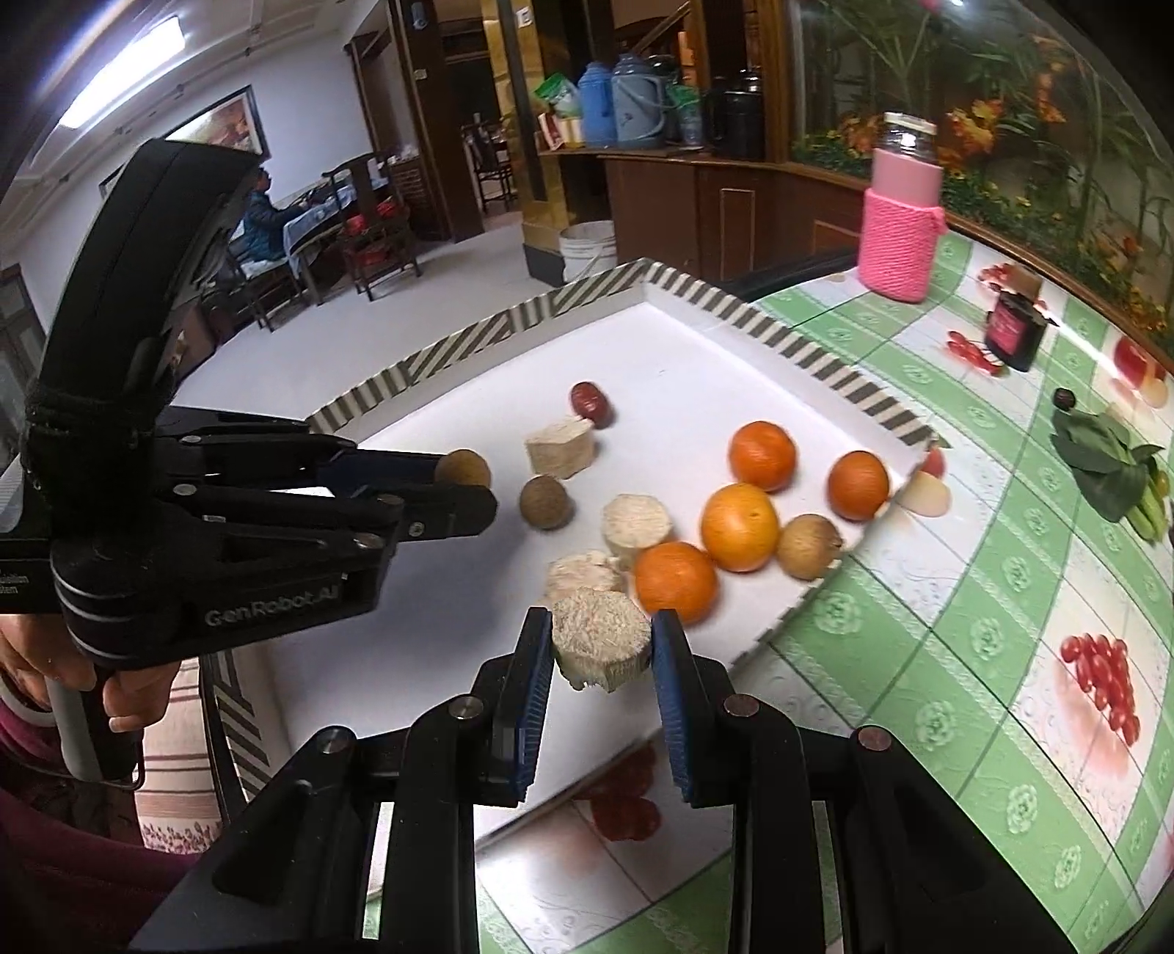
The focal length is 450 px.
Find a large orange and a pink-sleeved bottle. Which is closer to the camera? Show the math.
Large orange: at (739, 521), depth ≈ 16.2 cm
Pink-sleeved bottle: at (902, 203), depth ≈ 25.9 cm
Compare the depths: 16.2 < 25.9
Answer: large orange
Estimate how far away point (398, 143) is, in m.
2.743
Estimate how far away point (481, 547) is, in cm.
19.6
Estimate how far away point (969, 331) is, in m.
0.299
